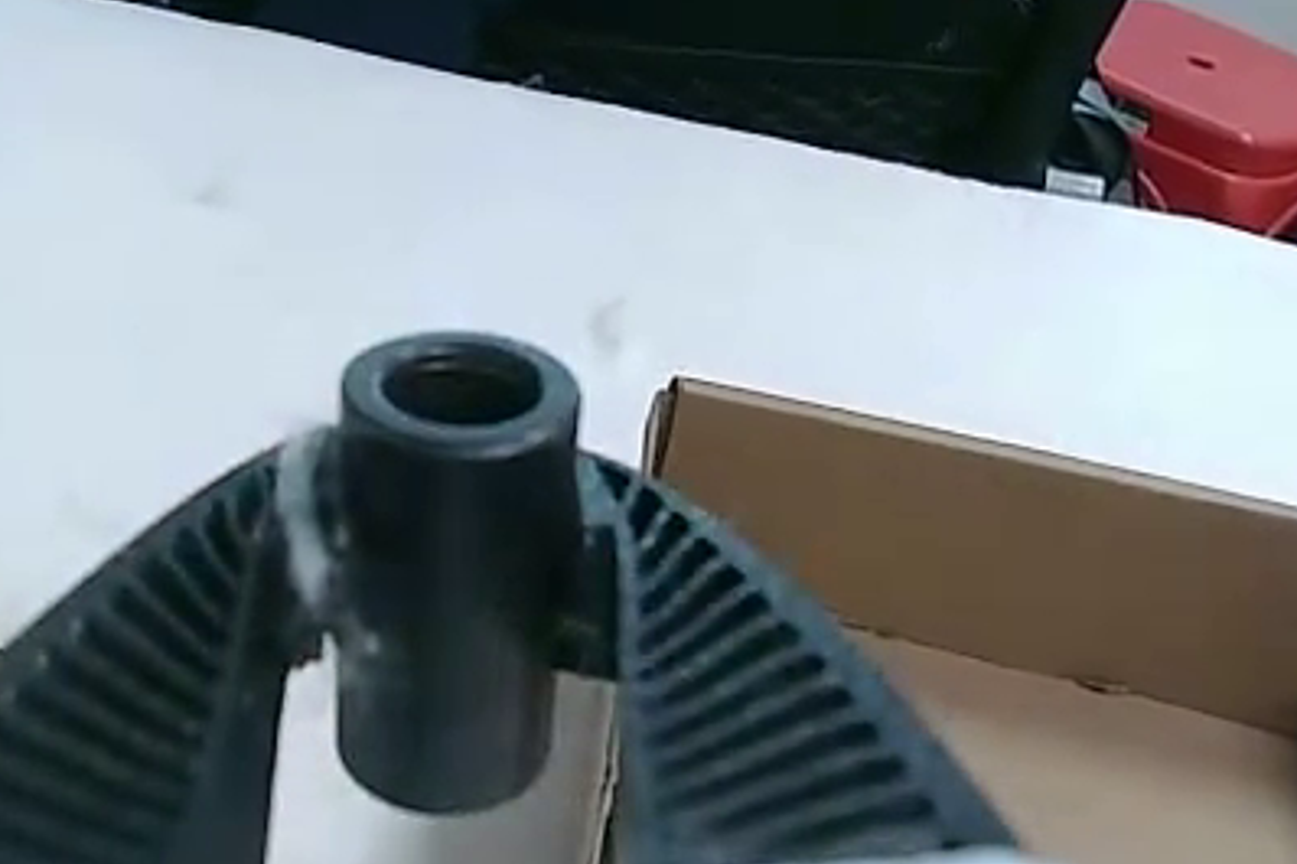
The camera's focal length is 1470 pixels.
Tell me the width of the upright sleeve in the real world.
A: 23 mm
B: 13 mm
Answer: A: 23 mm
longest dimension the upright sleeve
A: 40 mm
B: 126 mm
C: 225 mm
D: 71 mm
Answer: A: 40 mm
